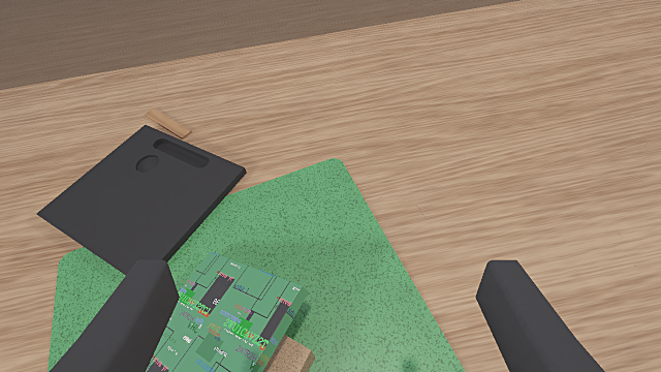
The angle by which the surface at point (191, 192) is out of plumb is 90°.
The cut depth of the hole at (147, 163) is 4 millimeters.
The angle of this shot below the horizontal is 53°.
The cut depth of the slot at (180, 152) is 8 millimeters.
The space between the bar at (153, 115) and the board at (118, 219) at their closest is 8 millimeters.
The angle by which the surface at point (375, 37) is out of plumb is 90°.
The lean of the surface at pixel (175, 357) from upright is 68°.
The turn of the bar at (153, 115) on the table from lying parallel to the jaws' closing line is 37°.
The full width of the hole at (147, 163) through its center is 28 millimeters.
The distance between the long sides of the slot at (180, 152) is 18 millimeters.
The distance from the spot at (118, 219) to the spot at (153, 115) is 178 millimeters.
